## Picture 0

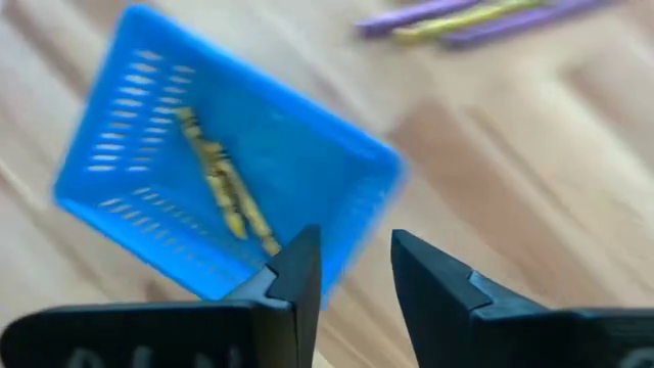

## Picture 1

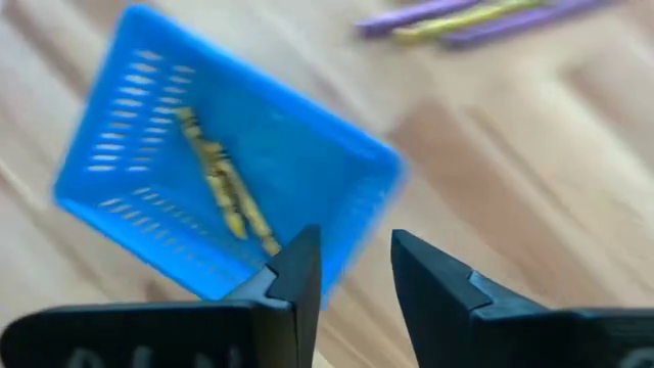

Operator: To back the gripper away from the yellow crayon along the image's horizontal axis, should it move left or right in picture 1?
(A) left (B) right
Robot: B
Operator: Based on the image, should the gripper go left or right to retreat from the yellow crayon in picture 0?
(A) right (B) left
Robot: A
